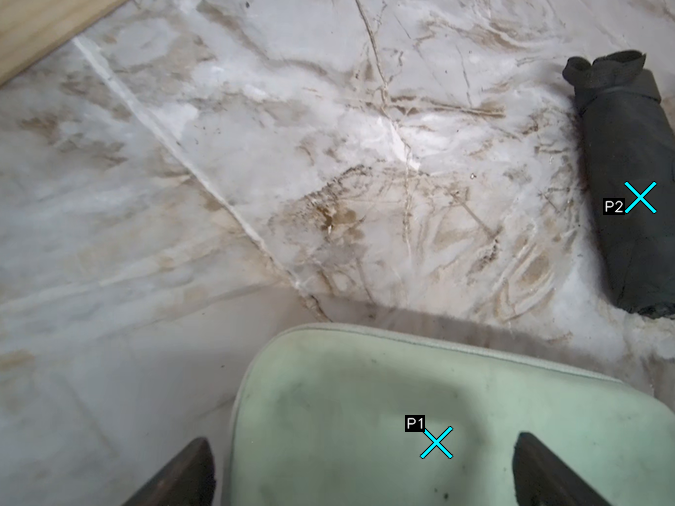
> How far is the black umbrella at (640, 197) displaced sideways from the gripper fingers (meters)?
Right by 0.150 m
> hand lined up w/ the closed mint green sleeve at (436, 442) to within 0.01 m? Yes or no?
No
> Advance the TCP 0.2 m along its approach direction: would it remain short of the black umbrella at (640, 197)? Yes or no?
No
